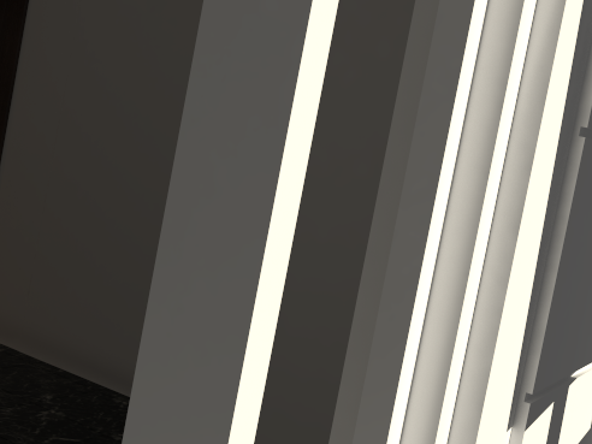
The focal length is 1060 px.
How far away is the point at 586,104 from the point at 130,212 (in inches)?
143

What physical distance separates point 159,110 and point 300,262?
189cm

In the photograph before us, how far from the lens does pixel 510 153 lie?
1945mm

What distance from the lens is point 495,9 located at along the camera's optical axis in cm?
189

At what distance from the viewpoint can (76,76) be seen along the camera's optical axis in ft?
18.5

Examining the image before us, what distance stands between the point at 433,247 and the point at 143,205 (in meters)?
3.63

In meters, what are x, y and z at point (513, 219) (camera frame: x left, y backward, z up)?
(-0.39, -1.94, 0.01)

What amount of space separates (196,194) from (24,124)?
476 centimetres

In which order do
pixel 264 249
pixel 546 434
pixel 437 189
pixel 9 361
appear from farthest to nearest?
pixel 9 361, pixel 546 434, pixel 437 189, pixel 264 249

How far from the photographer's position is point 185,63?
17.3 feet

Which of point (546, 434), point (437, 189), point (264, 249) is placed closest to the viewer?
point (264, 249)

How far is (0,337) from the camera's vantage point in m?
5.90

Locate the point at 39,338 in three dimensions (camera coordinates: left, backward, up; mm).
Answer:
(1400, -5751, -637)

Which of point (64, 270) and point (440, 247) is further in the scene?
point (64, 270)

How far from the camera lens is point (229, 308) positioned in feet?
4.21

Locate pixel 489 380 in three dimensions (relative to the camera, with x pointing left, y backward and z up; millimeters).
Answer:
(-344, -1971, -283)

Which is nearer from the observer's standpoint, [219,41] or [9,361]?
[219,41]

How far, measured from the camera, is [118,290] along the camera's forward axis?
18.0ft

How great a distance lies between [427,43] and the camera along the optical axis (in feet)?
6.61

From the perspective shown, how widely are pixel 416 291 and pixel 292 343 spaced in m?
1.91

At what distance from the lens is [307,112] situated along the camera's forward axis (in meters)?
1.28

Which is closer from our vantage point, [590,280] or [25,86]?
[590,280]
